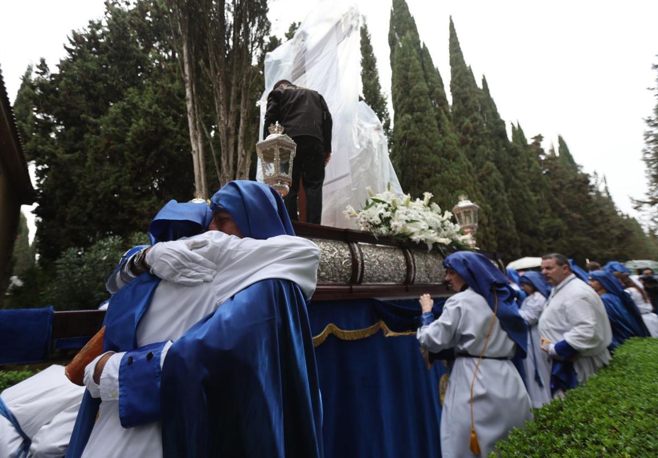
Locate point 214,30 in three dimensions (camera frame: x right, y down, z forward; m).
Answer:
(-2.56, -4.45, 8.16)

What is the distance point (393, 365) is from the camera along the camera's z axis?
3.32 metres

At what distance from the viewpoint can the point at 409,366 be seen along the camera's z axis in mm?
3462

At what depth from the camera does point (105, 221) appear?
10198 millimetres

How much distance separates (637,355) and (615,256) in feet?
67.2

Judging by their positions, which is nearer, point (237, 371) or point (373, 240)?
point (237, 371)

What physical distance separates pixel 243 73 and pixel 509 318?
25.4 feet

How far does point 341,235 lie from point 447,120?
51.1 ft

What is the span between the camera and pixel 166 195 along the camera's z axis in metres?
11.0

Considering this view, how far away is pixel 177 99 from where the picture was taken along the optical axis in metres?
11.2

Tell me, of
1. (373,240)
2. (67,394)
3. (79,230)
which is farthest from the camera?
(79,230)

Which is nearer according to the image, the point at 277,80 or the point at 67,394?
the point at 67,394

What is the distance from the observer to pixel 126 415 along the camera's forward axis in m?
1.09

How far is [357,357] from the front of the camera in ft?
9.81

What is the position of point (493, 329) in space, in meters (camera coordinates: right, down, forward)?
(1.28, 0.78, 2.83)

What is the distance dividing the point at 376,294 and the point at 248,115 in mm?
7708

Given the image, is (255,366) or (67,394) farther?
(67,394)

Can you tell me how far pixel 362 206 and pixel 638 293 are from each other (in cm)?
651

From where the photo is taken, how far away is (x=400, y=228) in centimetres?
350

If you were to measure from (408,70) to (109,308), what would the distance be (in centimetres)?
1819

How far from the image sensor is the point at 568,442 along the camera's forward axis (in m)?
1.84

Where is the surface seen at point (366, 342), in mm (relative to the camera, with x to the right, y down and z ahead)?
(320, 968, 3098)

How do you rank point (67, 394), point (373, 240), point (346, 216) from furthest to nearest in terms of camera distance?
point (346, 216) > point (373, 240) > point (67, 394)
